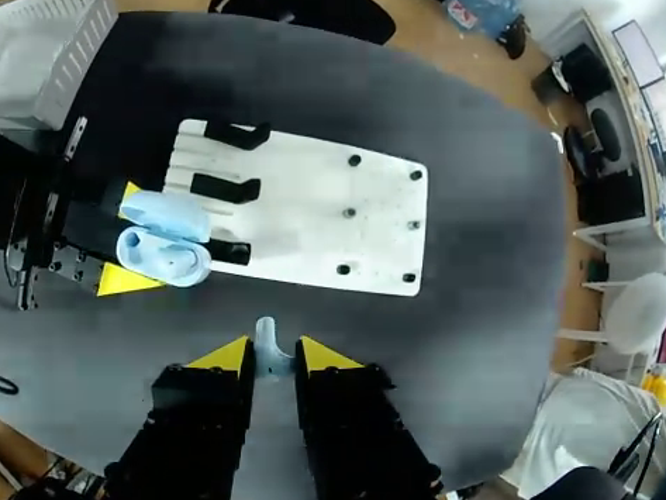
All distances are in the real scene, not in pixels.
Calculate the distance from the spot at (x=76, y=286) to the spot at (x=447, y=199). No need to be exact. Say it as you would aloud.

Forty-six centimetres.

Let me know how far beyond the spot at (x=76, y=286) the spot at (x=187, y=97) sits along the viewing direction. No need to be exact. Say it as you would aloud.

Five centimetres.

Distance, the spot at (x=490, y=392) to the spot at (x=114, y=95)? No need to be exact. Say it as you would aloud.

Sixty-seven centimetres.

